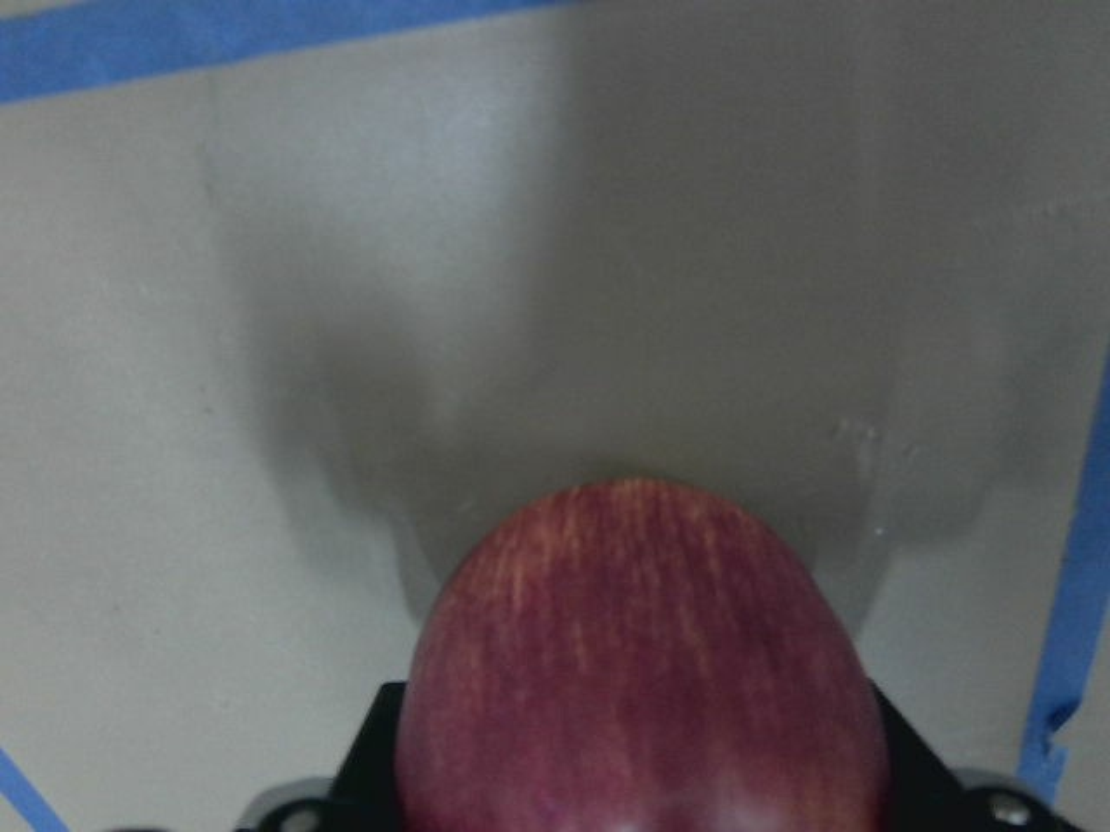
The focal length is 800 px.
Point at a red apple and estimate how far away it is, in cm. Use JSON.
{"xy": [633, 666], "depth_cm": 10.9}
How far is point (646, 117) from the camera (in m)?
0.107
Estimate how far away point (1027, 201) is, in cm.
11.0
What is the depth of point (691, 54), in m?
0.102
